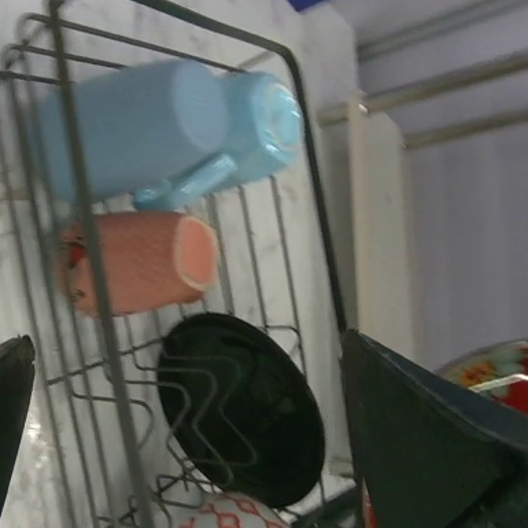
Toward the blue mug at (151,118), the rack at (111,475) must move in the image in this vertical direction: up.
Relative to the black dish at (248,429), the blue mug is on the left in the image.
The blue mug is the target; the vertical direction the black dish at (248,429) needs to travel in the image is up.
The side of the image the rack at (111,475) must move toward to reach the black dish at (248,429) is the right.
